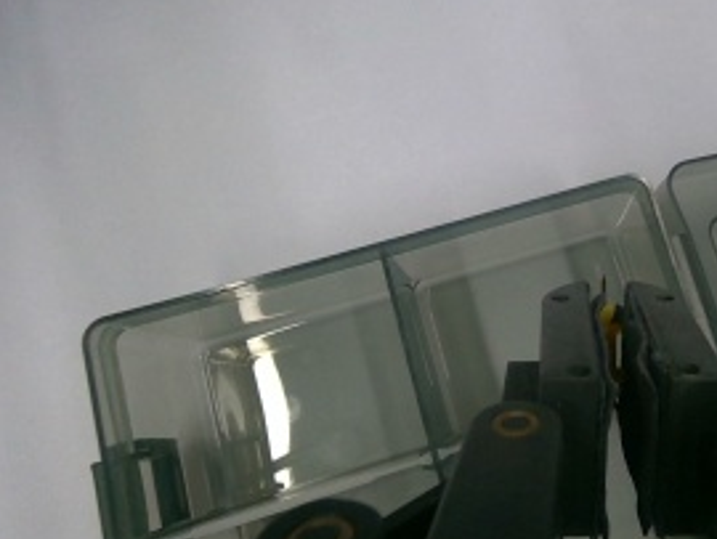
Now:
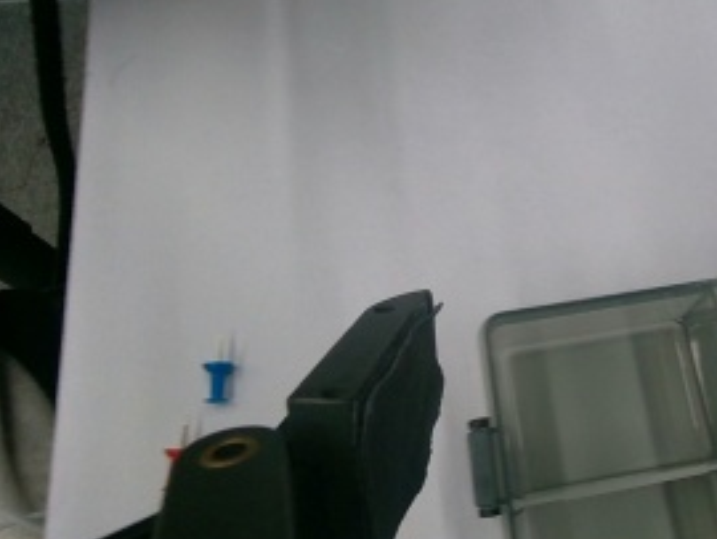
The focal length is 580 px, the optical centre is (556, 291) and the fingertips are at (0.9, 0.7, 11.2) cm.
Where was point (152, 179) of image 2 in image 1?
out of view
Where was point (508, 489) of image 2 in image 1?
[122, 537]
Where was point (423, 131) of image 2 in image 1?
[85, 85]
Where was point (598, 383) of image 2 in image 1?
[315, 371]
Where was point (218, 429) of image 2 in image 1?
out of view
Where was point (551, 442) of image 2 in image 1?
[257, 450]
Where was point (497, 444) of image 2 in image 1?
[127, 477]
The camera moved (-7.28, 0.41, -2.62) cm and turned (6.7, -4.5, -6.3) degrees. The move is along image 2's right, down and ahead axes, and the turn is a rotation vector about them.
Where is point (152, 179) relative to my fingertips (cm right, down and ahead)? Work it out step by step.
In image 1: out of view, so can't triangulate
Estimated depth ≈ 21.2 cm
Right of the camera ≈ -14.9 cm
Down from the camera ≈ -4.2 cm
Offset = (right, down, depth) − fingertips = (-14.9, -4.2, 21.2) − (0.9, 0.7, 11.2) = (-15.8, -4.9, 10.0) cm
Between the fingers? no
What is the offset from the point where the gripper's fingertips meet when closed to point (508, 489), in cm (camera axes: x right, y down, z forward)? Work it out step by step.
In image 1: (122, 537)
Lens distortion: small
Corrected for the turn = (122, 537) rotated by (-6.7, 4.5, 6.3) degrees = (142, 557)
Parallax in x = 142 − 508 = -366 px
Pixels from centre = 142 − 556 = -414 px
Depth = (focal length × move right − pixels from centre × move ahead) ÷ parallax = (580 × (-7.28) − (-414) × (-2.62)) ÷ (-366) = (-4222.4 − 1084.68) ÷ (-366) = -5307.08 ÷ (-366) = 14.5 cm
Right of the camera = (x − centre x) × depth ÷ focal length = (508 − 556) × 14.5 ÷ 580 = -1.2 cm
Down from the camera = (y − centre y) × depth ÷ focal length = (489 − 291) × 14.5 ÷ 580 = 5.0 cm
Offset = (right, down, depth) − fingertips = (-1.2, 5.0, 14.5) − (0.9, 0.7, 11.2) = (-2.1, 4.3, 3.3) cm
Between the fingers? no
